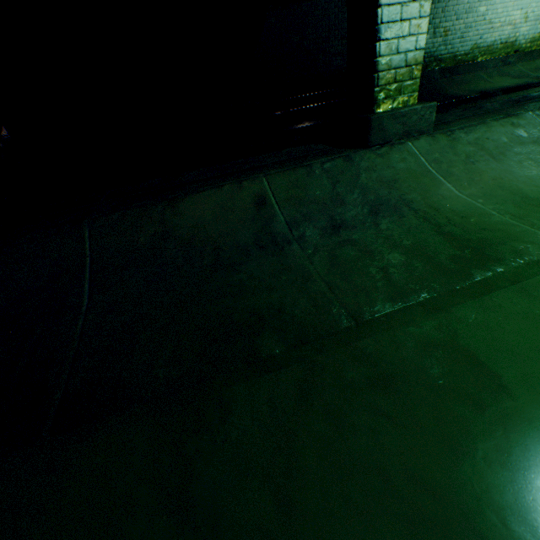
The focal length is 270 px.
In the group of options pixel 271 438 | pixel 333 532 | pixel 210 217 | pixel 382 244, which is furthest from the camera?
pixel 210 217

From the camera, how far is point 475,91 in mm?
6605

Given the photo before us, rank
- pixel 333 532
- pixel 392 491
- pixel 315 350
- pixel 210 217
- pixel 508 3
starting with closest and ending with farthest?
pixel 333 532
pixel 392 491
pixel 315 350
pixel 210 217
pixel 508 3

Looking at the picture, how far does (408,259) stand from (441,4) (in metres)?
8.58

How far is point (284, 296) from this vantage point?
1.38m

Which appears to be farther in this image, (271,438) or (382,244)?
(382,244)

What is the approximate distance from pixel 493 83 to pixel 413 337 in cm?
926

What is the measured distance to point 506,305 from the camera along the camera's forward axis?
1296 mm

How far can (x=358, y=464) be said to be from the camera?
864 millimetres

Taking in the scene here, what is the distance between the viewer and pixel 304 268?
1.52 meters

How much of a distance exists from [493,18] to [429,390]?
34.0 ft

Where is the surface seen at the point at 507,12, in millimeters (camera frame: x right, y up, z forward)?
(6079, 6597, 6910)

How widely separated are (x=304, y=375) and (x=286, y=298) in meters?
0.38

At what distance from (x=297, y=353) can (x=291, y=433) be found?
0.99ft

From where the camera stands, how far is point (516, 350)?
1.10 metres

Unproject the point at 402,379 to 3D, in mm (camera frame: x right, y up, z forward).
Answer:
(525, -434, 1073)

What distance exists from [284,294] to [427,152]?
5.82ft

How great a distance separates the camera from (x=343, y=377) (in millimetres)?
1117

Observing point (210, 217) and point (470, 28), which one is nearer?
point (210, 217)

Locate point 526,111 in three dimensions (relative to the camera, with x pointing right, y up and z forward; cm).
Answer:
(234, 144, 246)

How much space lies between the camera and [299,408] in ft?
3.41

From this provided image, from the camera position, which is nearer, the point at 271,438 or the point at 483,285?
the point at 271,438

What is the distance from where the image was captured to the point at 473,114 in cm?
274
